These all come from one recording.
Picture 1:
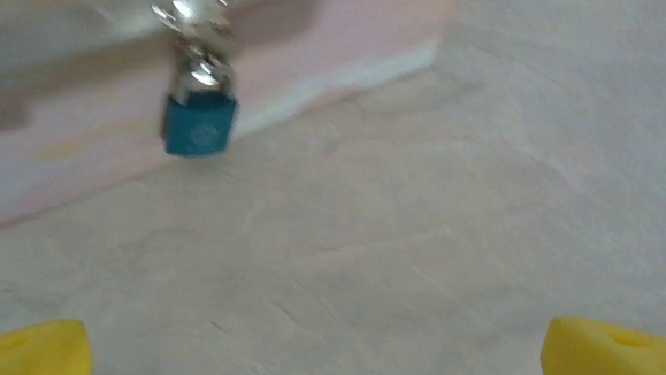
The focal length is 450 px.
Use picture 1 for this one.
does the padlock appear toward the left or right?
left

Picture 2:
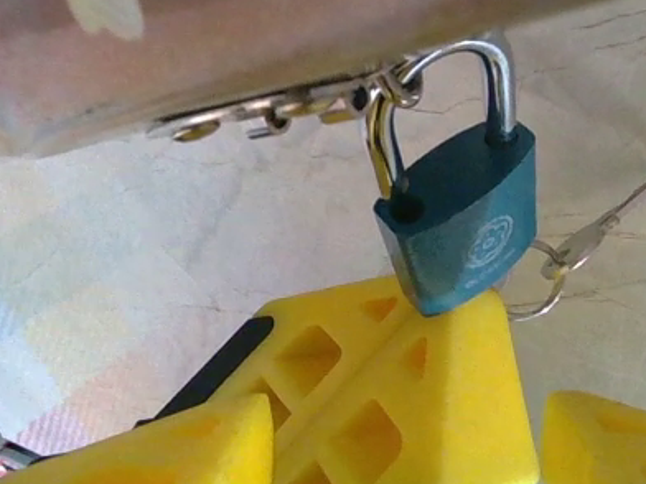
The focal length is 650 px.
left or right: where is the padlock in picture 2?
right

